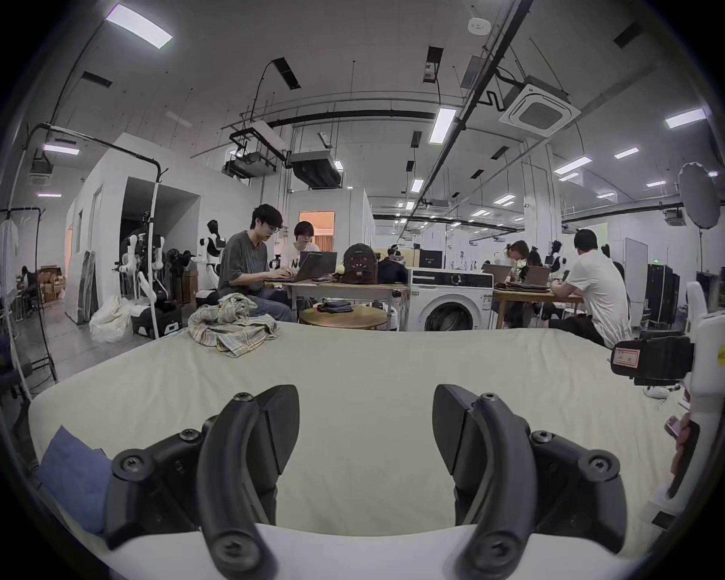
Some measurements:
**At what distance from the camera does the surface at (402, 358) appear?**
Maybe 66.9 centimeters.

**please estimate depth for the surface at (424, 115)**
Roughly 289.2 centimeters.

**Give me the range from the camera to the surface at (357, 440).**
It's roughly 31.3 centimeters from the lens.

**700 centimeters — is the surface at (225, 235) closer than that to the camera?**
Yes

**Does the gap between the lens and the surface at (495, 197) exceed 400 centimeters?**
Yes

